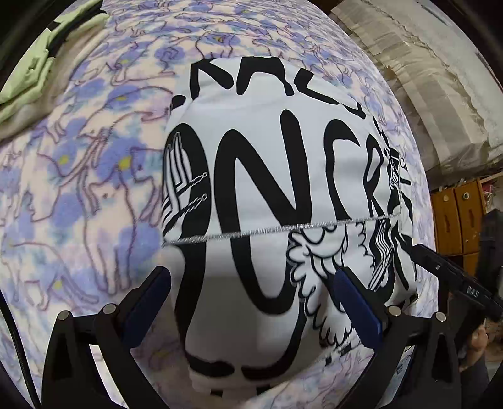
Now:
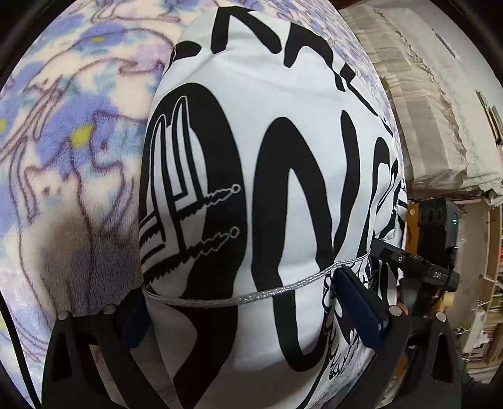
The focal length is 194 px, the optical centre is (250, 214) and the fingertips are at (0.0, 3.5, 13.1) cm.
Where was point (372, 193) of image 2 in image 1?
[327, 164]
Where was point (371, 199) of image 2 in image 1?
[327, 170]
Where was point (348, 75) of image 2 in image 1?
[305, 79]
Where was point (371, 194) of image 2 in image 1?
[326, 165]
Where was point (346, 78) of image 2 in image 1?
[299, 83]
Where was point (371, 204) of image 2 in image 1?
[330, 174]
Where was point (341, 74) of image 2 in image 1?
[295, 81]
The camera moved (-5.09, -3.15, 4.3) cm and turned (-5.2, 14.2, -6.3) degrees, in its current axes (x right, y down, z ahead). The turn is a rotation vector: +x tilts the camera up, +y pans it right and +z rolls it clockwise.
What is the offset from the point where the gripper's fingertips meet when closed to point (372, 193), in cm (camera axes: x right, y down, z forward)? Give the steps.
In image 1: (327, 164)
Lens distortion: too large to triangulate
Depth by eye ≈ 11.8 cm
Right of the camera ≈ 8.7 cm
Down from the camera ≈ -1.5 cm
Offset = (right, down, depth) - fingertips = (8.7, -1.5, 11.8) - (0.0, 3.5, 13.1) = (8.7, -5.0, -1.3) cm
Is that point where the fingertips would close? no
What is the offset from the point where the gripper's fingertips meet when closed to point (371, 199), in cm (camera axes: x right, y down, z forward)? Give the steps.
In image 1: (327, 170)
Lens distortion: too large to triangulate
Depth by eye ≈ 12.0 cm
Right of the camera ≈ 8.7 cm
Down from the camera ≈ -1.0 cm
Offset = (right, down, depth) - fingertips = (8.7, -1.0, 12.0) - (0.0, 3.5, 13.1) = (8.7, -4.5, -1.1) cm
Is that point where the fingertips would close? no
